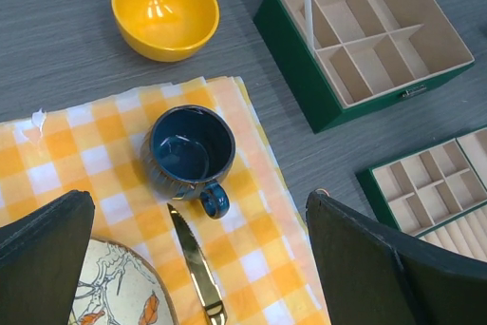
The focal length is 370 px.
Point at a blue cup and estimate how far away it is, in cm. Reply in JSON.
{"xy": [188, 151], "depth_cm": 38.6}
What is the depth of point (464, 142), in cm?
49.1
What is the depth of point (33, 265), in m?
0.098
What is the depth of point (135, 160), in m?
0.370
